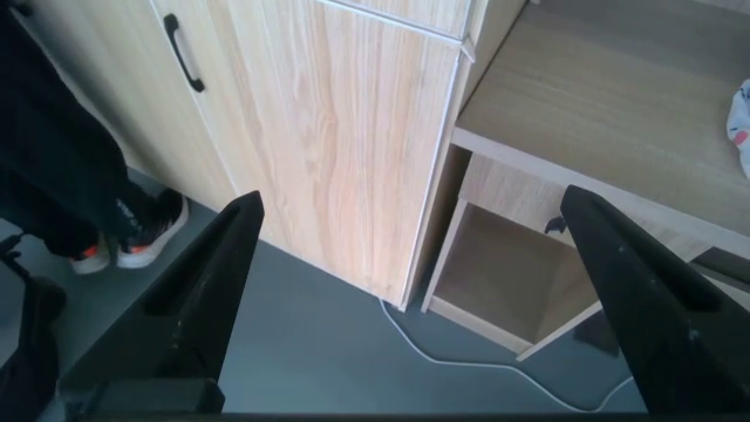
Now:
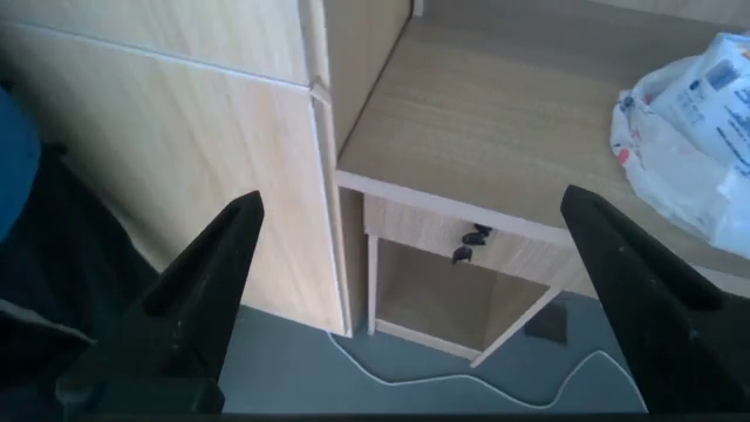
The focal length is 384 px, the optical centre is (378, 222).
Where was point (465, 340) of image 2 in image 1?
[518, 330]
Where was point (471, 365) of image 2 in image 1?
[518, 358]
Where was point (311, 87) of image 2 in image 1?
[463, 41]
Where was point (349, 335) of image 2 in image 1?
[403, 309]
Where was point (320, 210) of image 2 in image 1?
[426, 166]
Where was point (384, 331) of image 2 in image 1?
[437, 311]
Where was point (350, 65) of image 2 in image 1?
[489, 30]
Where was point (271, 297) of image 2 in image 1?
[340, 255]
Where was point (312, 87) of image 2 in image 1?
[464, 42]
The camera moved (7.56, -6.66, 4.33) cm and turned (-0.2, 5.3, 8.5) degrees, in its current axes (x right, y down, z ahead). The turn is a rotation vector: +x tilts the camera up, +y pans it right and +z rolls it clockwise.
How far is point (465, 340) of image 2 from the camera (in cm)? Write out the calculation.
Same point in image 1: (518, 330)
Lens distortion: small
Corrected for the turn = (518, 330) rotated by (0.2, -5.3, -8.5) degrees = (493, 307)
Parallax in y = 307 - 340 = -33 px
Pixels from centre = 307 - 222 = 85 px
Depth = (focal length * move down - pixels from centre * move ahead) / parallax = (384 * (-6.66) - 85 * 4.33) / (-33) = (-2557.44 - 368.05) / (-33) = -2925.49 / (-33) = 88.7 cm
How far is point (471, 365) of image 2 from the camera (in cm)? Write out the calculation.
Same point in image 1: (518, 358)
Lens distortion: small
Corrected for the turn = (518, 358) rotated by (0.2, -5.3, -8.5) degrees = (497, 333)
Parallax in y = 333 - 365 = -32 px
Pixels from centre = 333 - 222 = 111 px
Depth = (focal length * move down - pixels from centre * move ahead) / parallax = (384 * (-6.66) - 111 * 4.33) / (-32) = (-2557.44 - 480.63) / (-32) = -3038.07 / (-32) = 94.9 cm
